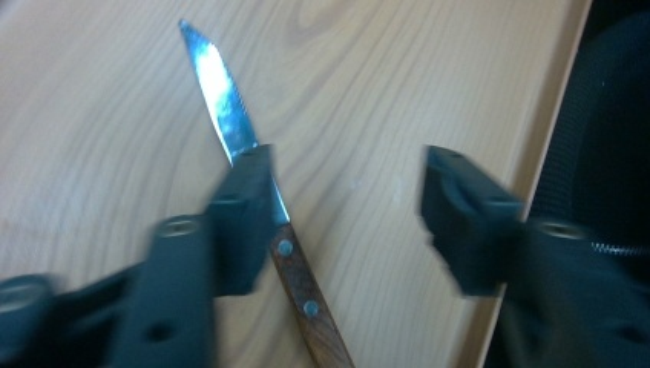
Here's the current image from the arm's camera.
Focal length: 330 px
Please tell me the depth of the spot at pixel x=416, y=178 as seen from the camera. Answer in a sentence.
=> The z-distance from the camera to the spot at pixel x=416, y=178 is 6.7 inches.
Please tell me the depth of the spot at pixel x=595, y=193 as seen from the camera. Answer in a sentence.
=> The z-distance from the camera to the spot at pixel x=595, y=193 is 7.6 inches.
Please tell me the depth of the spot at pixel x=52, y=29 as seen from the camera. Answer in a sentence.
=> The z-distance from the camera to the spot at pixel x=52, y=29 is 5.8 inches.
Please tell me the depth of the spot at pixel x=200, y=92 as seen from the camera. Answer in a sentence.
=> The z-distance from the camera to the spot at pixel x=200, y=92 is 6.2 inches.
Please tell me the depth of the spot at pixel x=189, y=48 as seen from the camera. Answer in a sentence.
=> The z-distance from the camera to the spot at pixel x=189, y=48 is 6.3 inches.
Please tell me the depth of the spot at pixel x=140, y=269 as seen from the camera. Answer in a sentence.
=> The z-distance from the camera to the spot at pixel x=140, y=269 is 2.4 inches.
